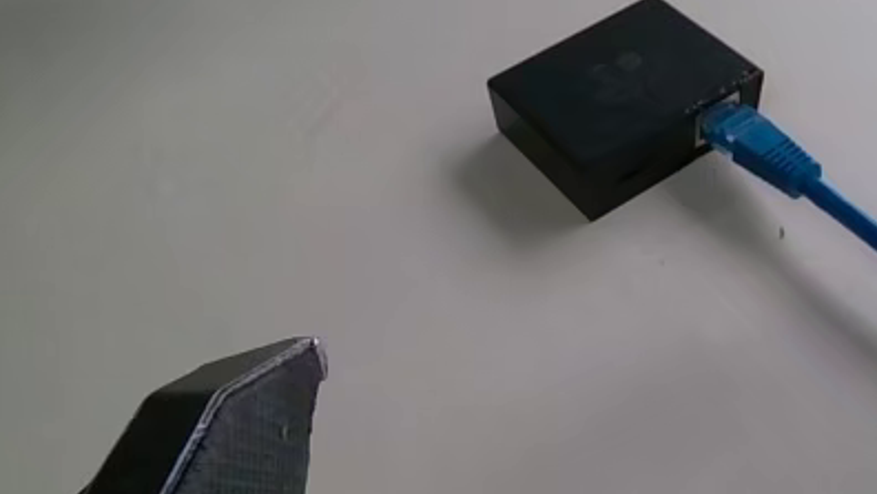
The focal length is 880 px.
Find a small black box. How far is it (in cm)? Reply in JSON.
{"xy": [605, 107], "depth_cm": 21.8}
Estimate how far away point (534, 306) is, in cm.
20.3
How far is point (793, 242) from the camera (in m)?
0.203
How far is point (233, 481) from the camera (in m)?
0.074
